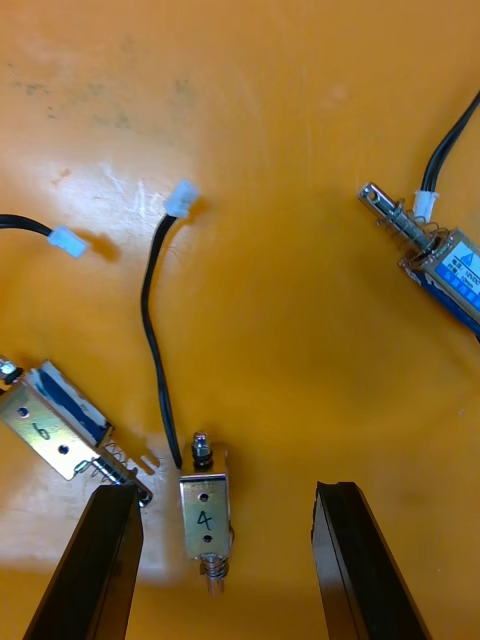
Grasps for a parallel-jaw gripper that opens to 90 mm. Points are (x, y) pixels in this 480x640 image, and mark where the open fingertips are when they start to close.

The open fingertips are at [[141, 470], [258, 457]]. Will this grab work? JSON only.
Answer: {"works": true}

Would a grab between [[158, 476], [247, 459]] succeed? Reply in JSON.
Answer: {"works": true}

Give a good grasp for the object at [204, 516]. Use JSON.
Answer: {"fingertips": [[140, 475], [262, 451]]}

